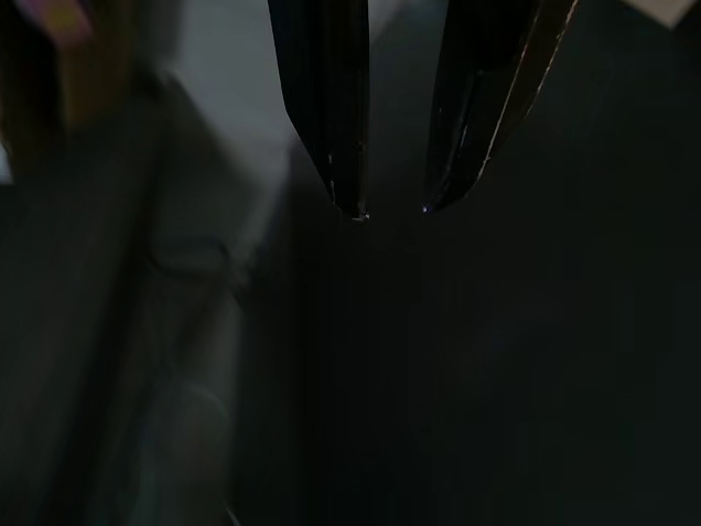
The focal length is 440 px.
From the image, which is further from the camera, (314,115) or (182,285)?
(182,285)

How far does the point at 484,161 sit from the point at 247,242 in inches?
30.78

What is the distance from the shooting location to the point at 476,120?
0.078 meters

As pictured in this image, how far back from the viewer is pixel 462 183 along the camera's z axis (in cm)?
9.3

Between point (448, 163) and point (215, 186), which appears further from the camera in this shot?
point (215, 186)

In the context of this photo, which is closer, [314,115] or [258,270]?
[314,115]

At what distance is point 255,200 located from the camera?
0.865 metres

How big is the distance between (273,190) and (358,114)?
814 mm

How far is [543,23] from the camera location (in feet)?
0.210

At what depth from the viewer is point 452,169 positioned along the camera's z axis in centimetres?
9.0

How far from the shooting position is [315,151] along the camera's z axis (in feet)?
0.280

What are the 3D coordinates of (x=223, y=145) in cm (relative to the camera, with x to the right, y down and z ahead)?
(-25.6, -23.6, 87.8)

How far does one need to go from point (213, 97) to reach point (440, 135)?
855 mm

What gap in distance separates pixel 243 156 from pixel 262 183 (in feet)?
0.247

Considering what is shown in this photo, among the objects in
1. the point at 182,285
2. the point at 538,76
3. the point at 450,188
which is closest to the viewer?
the point at 538,76

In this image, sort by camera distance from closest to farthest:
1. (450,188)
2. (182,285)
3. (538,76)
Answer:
(538,76), (450,188), (182,285)

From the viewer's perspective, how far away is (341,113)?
0.250 feet

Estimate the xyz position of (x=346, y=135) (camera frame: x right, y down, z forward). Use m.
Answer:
(-0.001, -0.023, 0.080)

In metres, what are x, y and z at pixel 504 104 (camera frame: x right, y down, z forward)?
(0.026, -0.027, 0.075)

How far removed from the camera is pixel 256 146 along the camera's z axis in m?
0.905

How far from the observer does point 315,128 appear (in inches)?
3.18
